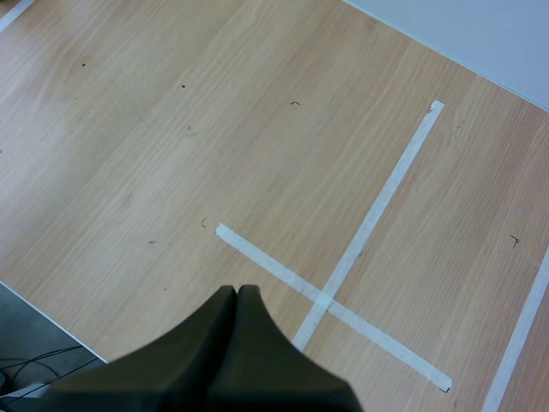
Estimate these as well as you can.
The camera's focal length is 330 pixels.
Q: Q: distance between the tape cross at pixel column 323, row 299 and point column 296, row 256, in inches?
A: 1.8 inches.
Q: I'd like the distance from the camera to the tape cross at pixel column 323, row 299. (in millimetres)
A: 298 millimetres.
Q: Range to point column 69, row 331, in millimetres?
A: 283 millimetres.
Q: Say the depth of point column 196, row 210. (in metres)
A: 0.315 metres.
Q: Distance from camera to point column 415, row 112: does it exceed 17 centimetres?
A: Yes.
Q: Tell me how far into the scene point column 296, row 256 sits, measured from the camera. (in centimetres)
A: 30.7 centimetres.
